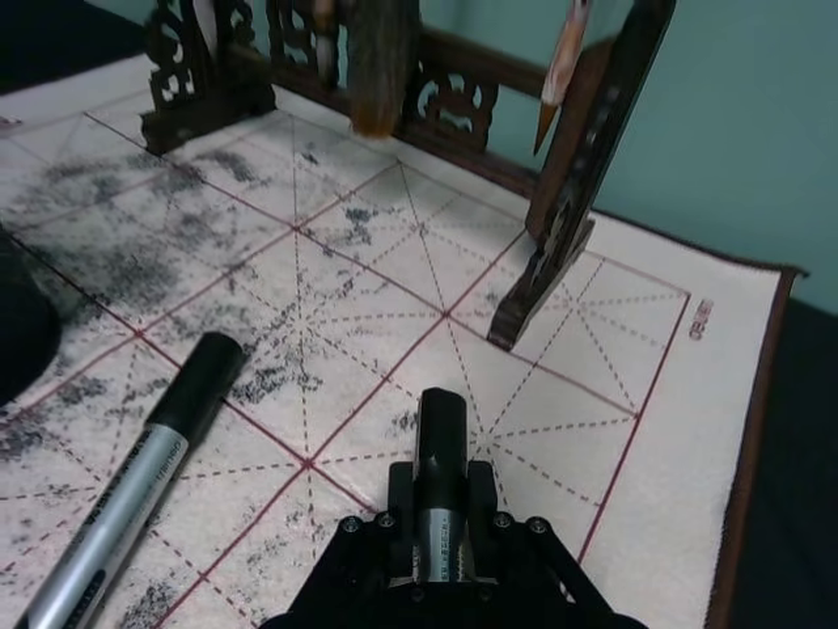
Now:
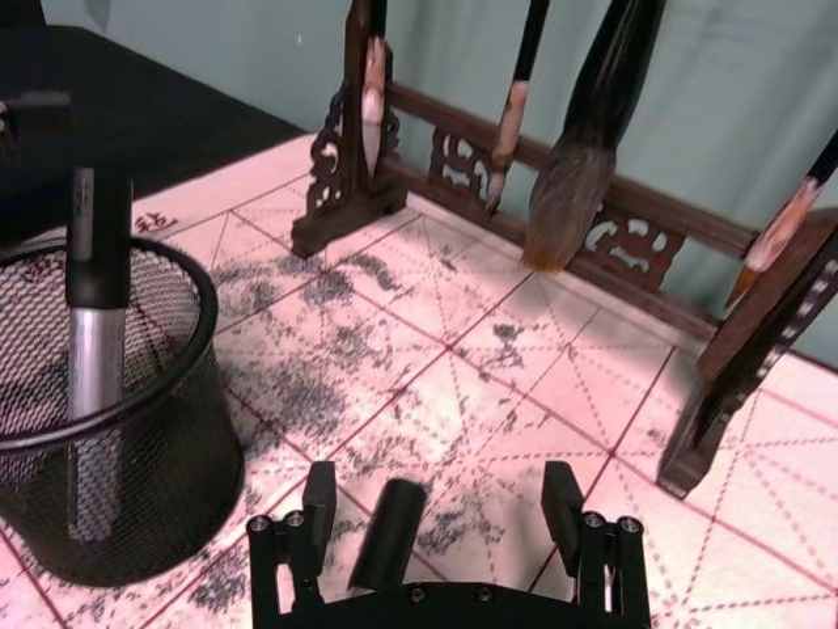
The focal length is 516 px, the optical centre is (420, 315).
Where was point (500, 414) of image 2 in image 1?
[337, 283]
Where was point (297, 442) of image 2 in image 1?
[120, 312]
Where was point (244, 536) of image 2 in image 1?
[49, 395]
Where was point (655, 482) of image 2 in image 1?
[485, 338]
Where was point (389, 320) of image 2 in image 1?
[238, 206]
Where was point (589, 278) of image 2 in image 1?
[423, 145]
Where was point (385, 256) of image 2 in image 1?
[246, 152]
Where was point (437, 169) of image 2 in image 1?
[278, 48]
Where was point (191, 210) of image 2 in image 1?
[39, 112]
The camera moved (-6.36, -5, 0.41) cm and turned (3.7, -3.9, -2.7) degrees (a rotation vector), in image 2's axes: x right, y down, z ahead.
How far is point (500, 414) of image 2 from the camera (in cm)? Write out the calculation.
Same point in image 1: (337, 283)
Lens distortion: small
With the camera's turn undone = (337, 283) rotated by (-3.7, 3.9, 2.7) degrees = (374, 313)
Parallax in x = 374 − 500 = -126 px
Pixels from centre = 374 − 420 = -46 px
Depth = (focal length × move right − pixels from centre × move ahead) ÷ parallax = (516 × (-6.36) − (-46) × 0.41) ÷ (-126) = (-3281.76 − (-18.86)) ÷ (-126) = -3262.9 ÷ (-126) = 25.9 cm
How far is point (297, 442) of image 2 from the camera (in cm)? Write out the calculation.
Same point in image 1: (120, 312)
Lens distortion: small
With the camera's turn undone = (120, 312) rotated by (-3.7, 3.9, 2.7) degrees = (165, 332)
Parallax in x = 165 − 297 = -132 px
Pixels from centre = 165 − 420 = -255 px
Depth = (focal length × move right − pixels from centre × move ahead) ÷ parallax = (516 × (-6.36) − (-255) × 0.41) ÷ (-132) = (-3281.76 − (-104.55)) ÷ (-132) = -3177.21 ÷ (-132) = 24.1 cm
